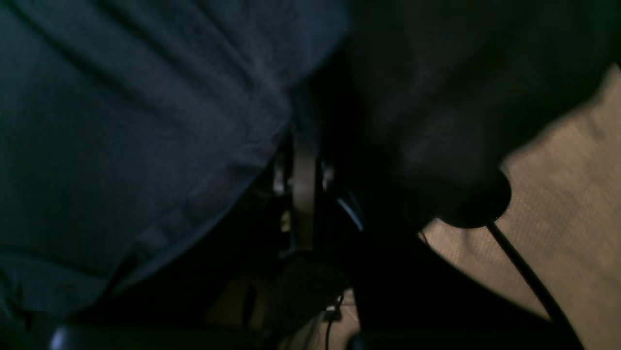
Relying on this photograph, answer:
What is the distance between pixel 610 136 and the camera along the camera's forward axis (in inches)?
23.96

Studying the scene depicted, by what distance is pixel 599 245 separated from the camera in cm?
69.4

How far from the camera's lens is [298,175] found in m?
0.09

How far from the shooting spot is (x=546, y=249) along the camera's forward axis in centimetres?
71.9

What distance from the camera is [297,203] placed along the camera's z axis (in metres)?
0.09

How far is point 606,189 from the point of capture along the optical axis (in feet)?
2.13
